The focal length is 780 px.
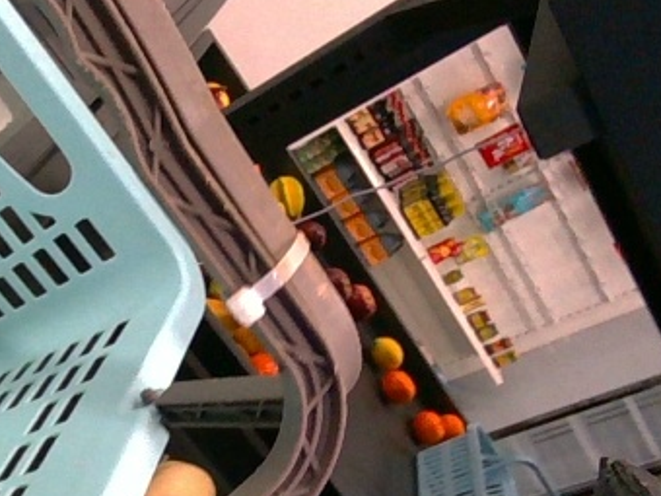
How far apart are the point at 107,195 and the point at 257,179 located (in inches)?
7.91

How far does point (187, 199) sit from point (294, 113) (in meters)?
0.626

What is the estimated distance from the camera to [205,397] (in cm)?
26.3

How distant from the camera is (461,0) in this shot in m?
0.656

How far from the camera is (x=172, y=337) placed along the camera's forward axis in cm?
34.3

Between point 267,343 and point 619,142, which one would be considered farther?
point 619,142

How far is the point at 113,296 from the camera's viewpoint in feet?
1.290

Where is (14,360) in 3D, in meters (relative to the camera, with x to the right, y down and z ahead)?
(-0.171, 0.061, 0.399)

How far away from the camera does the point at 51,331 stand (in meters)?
0.399

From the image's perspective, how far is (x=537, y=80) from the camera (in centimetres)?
39.1

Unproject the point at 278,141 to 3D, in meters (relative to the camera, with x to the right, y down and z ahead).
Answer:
(-0.055, -0.109, 0.813)

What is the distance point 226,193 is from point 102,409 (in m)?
0.150

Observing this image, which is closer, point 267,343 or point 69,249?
point 267,343

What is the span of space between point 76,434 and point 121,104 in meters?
0.166

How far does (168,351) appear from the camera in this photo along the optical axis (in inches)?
13.18

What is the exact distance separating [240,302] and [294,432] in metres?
0.039

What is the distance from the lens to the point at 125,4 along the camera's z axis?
0.553ft

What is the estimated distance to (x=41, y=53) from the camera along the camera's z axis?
13.97 inches

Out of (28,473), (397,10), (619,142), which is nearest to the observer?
(28,473)

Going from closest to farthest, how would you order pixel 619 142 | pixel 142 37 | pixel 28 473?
pixel 142 37, pixel 28 473, pixel 619 142

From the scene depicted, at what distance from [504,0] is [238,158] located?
48.3 cm

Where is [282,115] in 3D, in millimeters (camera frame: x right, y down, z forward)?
(-50, -132, 793)
